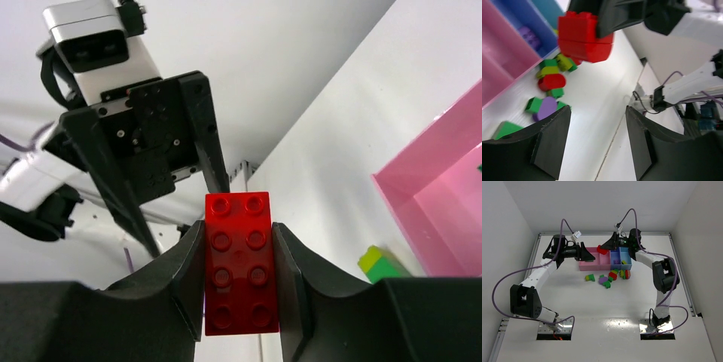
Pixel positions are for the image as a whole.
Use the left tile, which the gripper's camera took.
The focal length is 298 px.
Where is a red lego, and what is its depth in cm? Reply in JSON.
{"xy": [241, 290], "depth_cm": 12.7}
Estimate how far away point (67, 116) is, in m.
0.196
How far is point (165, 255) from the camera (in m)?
0.098
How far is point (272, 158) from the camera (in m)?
0.745
